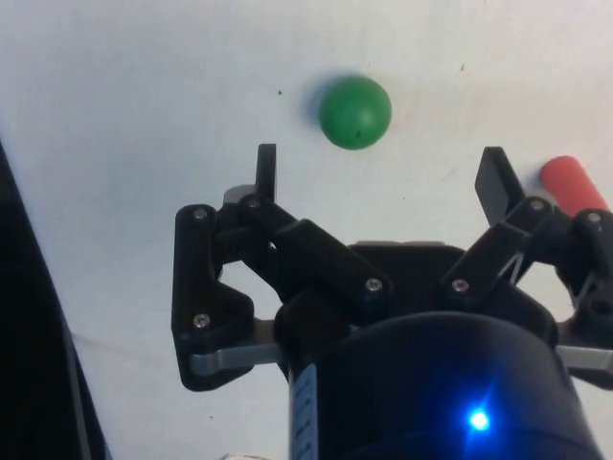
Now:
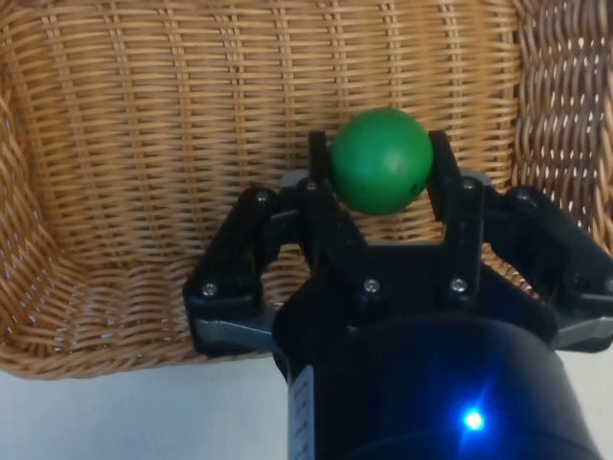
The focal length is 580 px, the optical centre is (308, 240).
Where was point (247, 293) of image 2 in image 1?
moved
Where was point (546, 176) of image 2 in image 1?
out of view
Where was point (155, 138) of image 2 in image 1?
out of view
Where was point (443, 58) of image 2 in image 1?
out of view
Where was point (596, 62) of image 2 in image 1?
out of view
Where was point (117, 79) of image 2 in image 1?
out of view
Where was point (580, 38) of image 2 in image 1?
out of view
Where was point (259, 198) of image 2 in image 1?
moved
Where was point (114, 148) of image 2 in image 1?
out of view
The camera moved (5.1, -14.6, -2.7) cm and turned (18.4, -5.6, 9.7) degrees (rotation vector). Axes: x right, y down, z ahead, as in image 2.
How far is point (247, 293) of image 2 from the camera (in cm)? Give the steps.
Match in image 1: it moved, so can't triangulate
Depth: about 15.4 cm
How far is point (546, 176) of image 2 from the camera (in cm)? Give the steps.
Match in image 1: out of view, so can't triangulate
Depth: about 28.3 cm
